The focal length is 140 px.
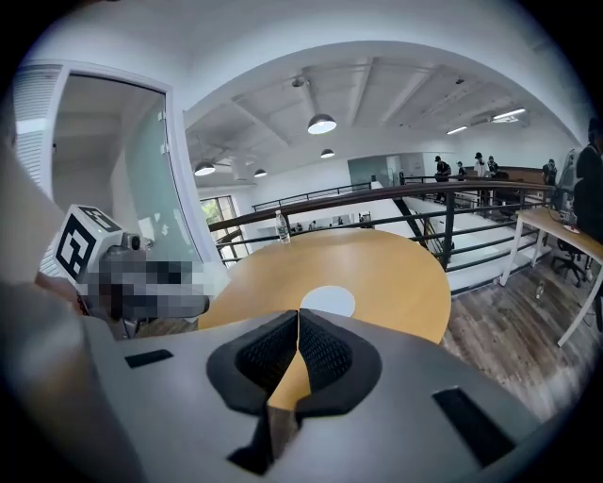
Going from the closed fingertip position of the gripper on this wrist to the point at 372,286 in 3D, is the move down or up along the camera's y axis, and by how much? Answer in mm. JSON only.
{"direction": "down", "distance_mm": 98}

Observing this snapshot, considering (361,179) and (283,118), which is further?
(361,179)

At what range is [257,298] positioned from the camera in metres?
0.473

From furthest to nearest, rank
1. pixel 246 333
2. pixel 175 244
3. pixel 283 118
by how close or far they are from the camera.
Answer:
pixel 283 118
pixel 175 244
pixel 246 333

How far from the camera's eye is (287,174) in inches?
238.26

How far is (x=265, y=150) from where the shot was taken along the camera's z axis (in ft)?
17.690

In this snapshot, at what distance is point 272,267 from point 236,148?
18.014 feet

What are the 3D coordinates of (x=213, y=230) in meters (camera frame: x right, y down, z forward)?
(-0.861, -0.064, 1.270)

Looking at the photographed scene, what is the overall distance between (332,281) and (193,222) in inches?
46.09

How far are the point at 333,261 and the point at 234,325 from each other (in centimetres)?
55.9

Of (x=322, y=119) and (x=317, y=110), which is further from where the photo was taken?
(x=317, y=110)

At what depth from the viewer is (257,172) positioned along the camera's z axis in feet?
18.424

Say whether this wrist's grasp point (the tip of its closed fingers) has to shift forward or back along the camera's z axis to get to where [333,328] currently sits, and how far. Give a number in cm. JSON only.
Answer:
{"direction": "back", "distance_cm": 3.5}

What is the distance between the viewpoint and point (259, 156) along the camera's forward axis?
218.64 inches

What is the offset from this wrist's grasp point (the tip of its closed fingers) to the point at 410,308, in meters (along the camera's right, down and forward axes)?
(0.282, 0.126, 0.179)

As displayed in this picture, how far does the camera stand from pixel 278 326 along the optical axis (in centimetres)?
8.2

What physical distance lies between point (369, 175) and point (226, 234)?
22.419ft

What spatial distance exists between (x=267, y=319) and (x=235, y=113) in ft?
14.582

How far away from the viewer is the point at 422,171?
512.2 cm

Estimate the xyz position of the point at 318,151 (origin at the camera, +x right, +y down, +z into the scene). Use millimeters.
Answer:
(765, -3694, 5579)

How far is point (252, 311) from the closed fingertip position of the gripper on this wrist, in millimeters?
388

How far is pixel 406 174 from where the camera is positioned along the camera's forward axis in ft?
17.749

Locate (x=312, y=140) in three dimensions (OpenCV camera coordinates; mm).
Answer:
(475, -4128, 5372)

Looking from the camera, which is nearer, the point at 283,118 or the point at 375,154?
the point at 283,118

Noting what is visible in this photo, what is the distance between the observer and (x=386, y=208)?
4.333 m

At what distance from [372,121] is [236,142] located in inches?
211.74

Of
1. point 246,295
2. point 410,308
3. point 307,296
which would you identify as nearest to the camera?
point 410,308
